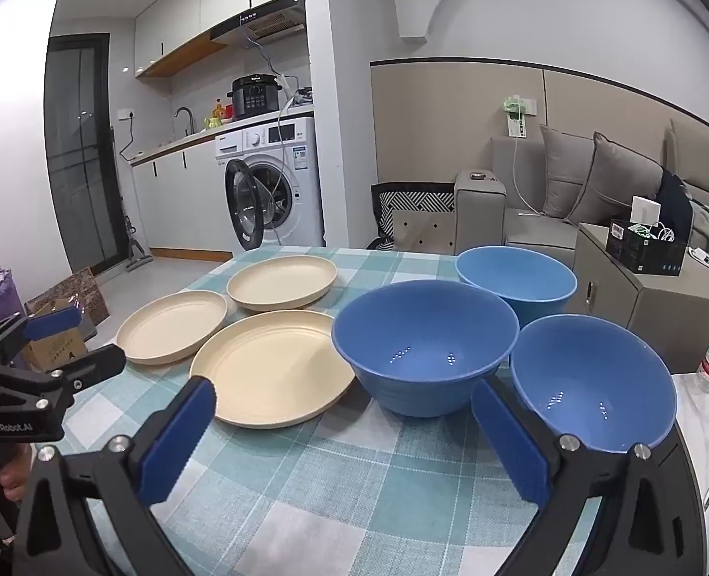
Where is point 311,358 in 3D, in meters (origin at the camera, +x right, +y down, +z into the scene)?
(-0.051, 0.084, 0.356)

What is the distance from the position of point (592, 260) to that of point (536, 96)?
1.265 meters

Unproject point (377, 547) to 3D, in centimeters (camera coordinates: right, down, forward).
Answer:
(1.8, 18.5, 15.9)

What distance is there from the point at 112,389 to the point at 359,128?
1570mm

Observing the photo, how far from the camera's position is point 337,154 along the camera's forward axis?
1324mm

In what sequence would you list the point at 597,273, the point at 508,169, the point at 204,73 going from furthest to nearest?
the point at 204,73, the point at 508,169, the point at 597,273

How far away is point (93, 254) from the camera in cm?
179.3

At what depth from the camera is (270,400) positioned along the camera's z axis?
11.70 inches

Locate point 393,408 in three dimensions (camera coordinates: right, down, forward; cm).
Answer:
(3.4, 10.2, 24.5)

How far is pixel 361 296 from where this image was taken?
1.065ft

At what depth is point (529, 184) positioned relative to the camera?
1.372 m

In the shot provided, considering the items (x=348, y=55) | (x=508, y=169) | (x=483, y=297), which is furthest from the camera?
(x=508, y=169)

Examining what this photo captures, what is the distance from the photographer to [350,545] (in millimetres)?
162

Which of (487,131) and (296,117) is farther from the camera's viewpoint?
(487,131)

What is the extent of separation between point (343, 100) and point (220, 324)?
126.3cm

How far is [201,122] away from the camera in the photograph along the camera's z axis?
2.114 m

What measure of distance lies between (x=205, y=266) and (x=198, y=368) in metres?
1.868

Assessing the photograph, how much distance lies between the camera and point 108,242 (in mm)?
1915

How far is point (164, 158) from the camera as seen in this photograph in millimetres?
1766

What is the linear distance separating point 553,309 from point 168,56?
9.141ft

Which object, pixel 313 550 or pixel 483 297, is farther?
pixel 483 297

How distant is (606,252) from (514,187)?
104.0 centimetres

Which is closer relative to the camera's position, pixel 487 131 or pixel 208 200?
pixel 487 131
